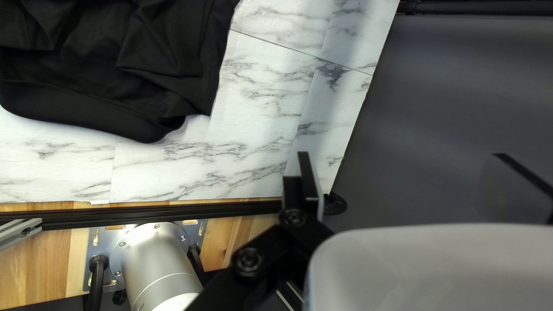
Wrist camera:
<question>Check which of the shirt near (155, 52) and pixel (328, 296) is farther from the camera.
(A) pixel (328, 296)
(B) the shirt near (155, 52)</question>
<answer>(B)</answer>
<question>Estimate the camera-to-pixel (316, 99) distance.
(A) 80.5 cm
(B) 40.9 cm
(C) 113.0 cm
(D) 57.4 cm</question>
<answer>(D)</answer>
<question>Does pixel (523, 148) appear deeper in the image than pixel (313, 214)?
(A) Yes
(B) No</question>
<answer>(A)</answer>
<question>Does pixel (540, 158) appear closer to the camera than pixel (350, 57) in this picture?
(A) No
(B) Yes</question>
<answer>(B)</answer>
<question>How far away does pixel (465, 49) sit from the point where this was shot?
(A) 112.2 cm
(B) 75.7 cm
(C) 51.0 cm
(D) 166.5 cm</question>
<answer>(C)</answer>
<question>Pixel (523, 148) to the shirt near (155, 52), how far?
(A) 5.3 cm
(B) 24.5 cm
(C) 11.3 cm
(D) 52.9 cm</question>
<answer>(D)</answer>
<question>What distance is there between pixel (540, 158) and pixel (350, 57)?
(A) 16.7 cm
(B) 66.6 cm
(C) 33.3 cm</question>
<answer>(C)</answer>
